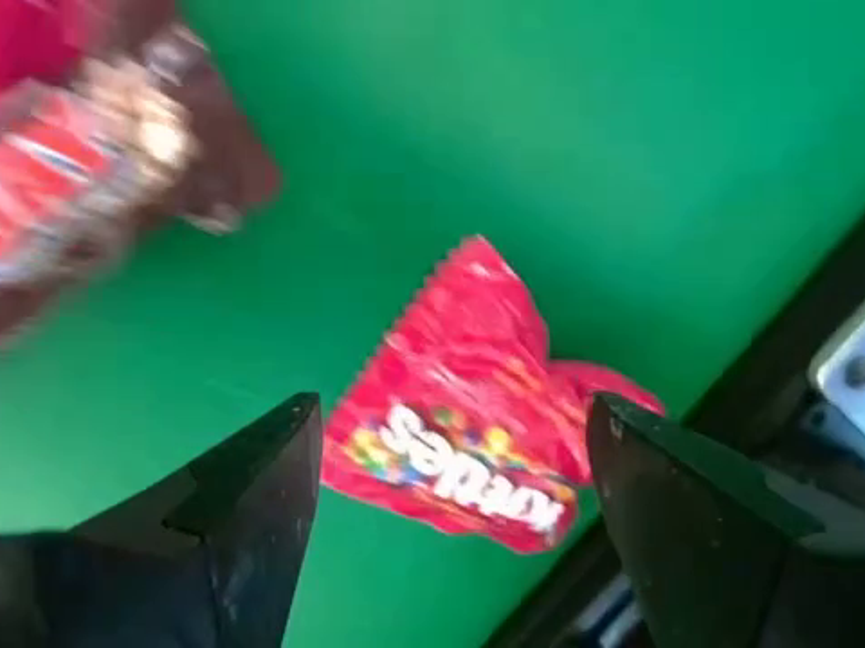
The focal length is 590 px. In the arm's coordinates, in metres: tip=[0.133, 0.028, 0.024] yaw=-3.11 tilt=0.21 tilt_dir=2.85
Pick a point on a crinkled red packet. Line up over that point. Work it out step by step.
Crinkled red packet: at (460, 429)
Where the gripper would land: (420, 343)
Gap right in the image: about 0.008 m
Gap up in the image: about -0.020 m
Image right, in the arm's axes = (cos(yaw), sin(yaw)) = (cos(-3.11), sin(-3.11)) = (-1.000, -0.032)
Image up, in the arm's axes = (-sin(yaw), cos(yaw)) = (0.032, -1.000)
Move = gap right * image right + gap up * image up = 0.008 * (-1.000, -0.032) + (-0.020) * (0.032, -1.000) = (-0.009, 0.020) m
Target = tip + move = (0.133, 0.028) + (-0.009, 0.020) = (0.124, 0.048) m
Distance to move = sqrt((-0.009)^2 + 0.020^2) = 0.022 m
Lined up already (within 0.02 m)? 0.022 >= 0.02, so no
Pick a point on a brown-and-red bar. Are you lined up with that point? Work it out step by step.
Brown-and-red bar: at (29, 180)
Where the gripper would land: (420, 343)
Gap right in the image: about -0.072 m
Gap up in the image: about 0.042 m
Image right, in the arm's axes = (cos(yaw), sin(yaw)) = (cos(-3.11), sin(-3.11)) = (-1.000, -0.032)
Image up, in the arm's axes = (-sin(yaw), cos(yaw)) = (0.032, -1.000)
Move = gap right * image right + gap up * image up = -0.072 * (-1.000, -0.032) + 0.042 * (0.032, -1.000) = (0.073, -0.040) m
Target = tip + move = (0.133, 0.028) + (0.073, -0.040) = (0.206, -0.012) m
Distance to move = sqrt(0.073^2 + (-0.040)^2) = 0.083 m
Lined up (within 0.02 m)? 0.083 >= 0.02, so no
